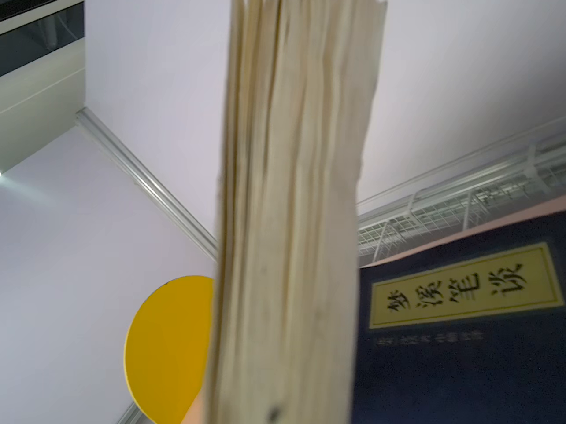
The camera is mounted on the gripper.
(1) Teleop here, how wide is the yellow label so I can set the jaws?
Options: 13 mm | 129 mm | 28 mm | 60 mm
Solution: 28 mm
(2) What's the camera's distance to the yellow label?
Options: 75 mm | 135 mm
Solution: 135 mm
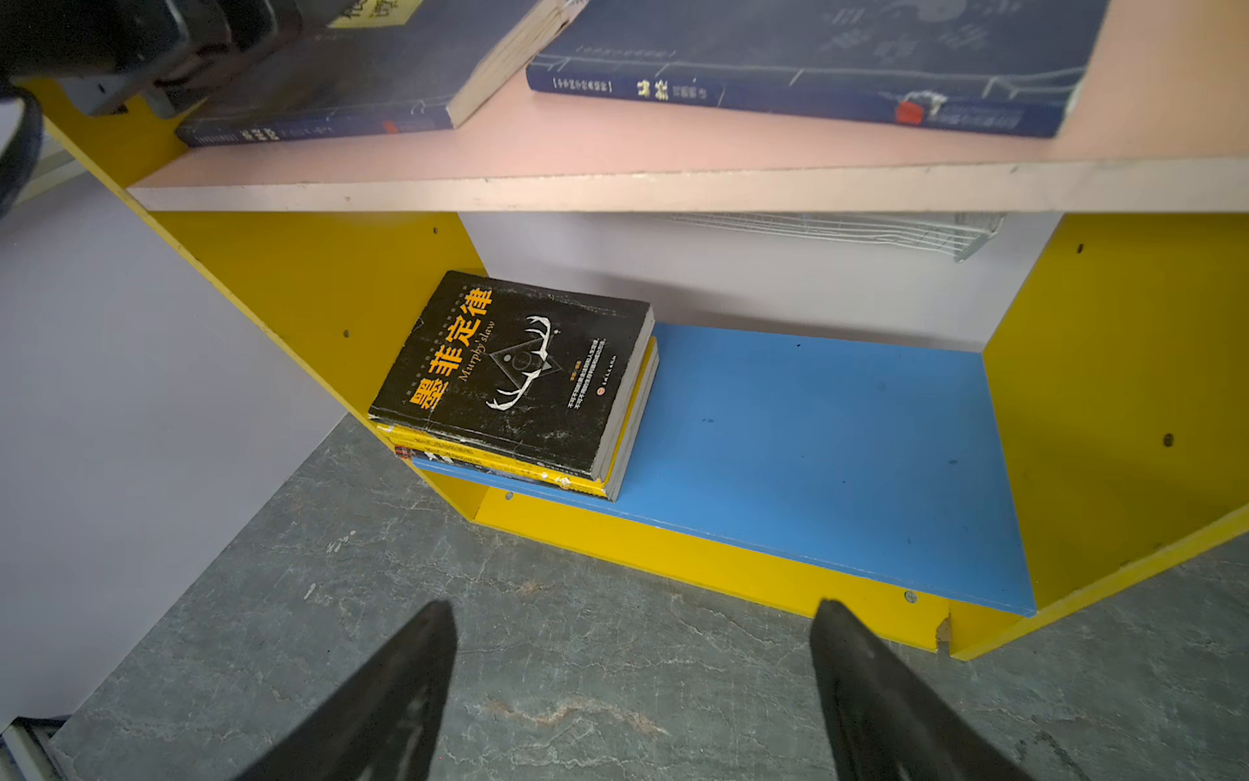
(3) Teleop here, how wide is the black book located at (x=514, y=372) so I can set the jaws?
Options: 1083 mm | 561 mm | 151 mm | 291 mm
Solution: 151 mm
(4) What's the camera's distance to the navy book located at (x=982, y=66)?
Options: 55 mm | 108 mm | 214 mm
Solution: 108 mm
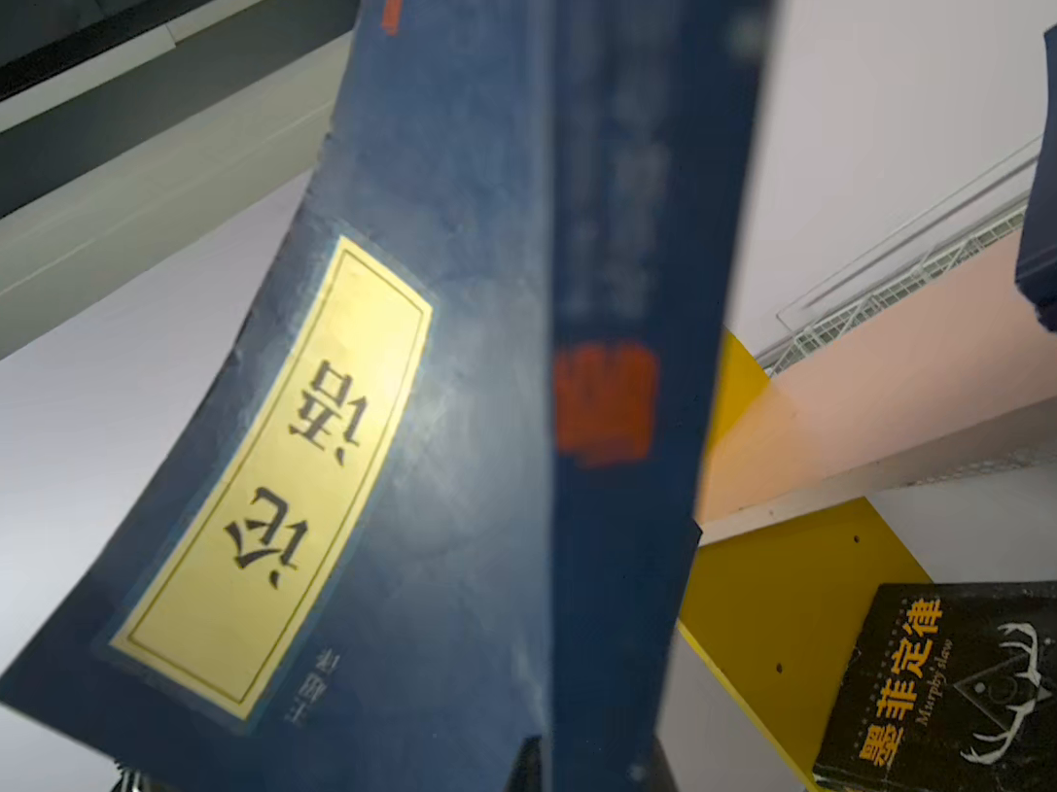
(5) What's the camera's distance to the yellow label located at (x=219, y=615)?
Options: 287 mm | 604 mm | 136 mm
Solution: 136 mm
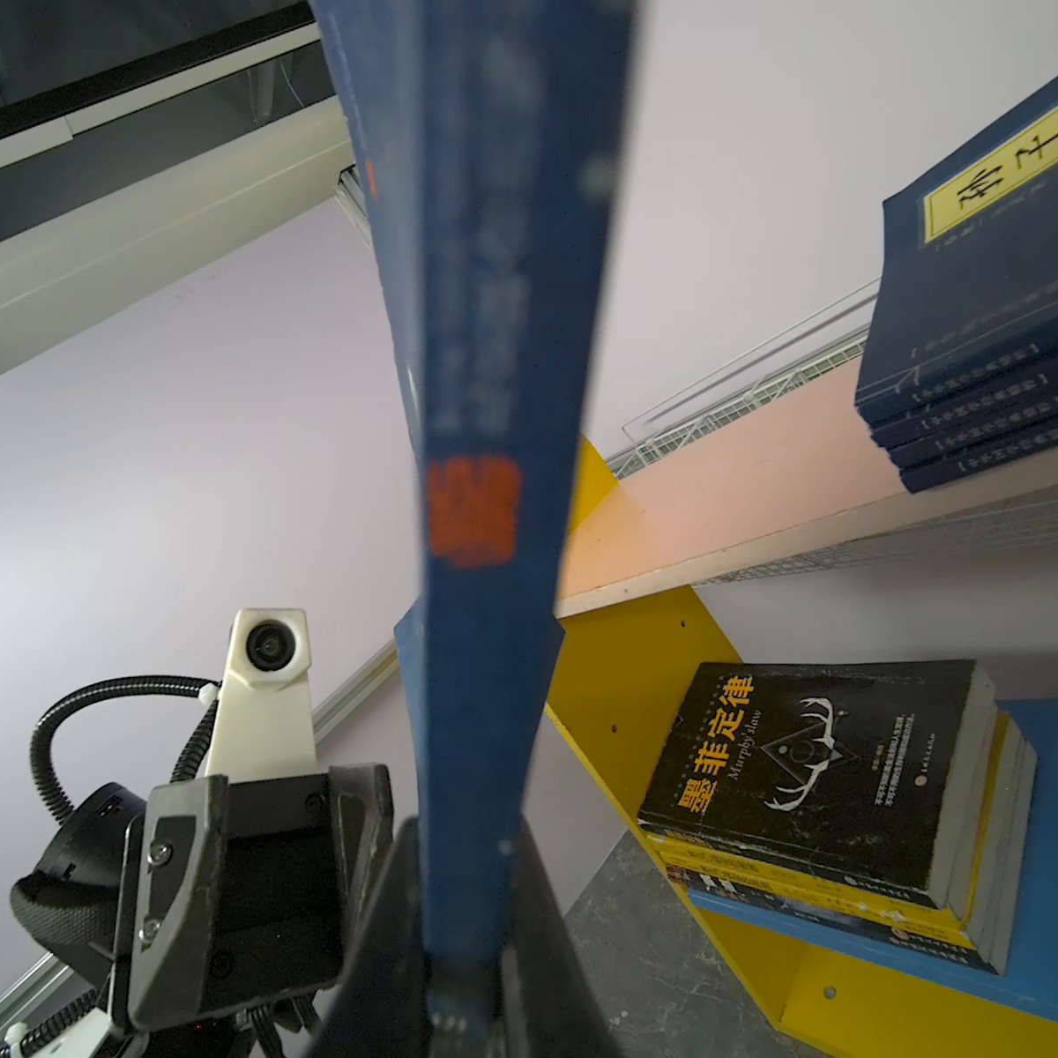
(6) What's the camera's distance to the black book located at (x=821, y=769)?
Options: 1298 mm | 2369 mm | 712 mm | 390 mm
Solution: 390 mm
